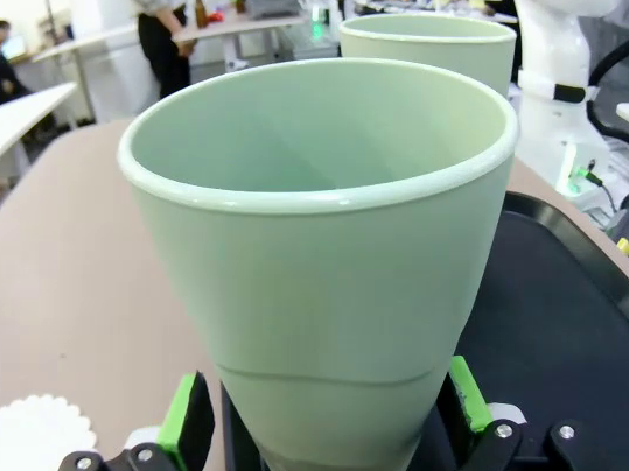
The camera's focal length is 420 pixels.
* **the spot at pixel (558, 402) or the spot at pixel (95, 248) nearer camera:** The spot at pixel (558, 402)
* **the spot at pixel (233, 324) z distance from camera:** 7.2 cm
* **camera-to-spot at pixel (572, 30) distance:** 48.3 cm
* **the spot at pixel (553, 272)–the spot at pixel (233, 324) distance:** 26.7 cm
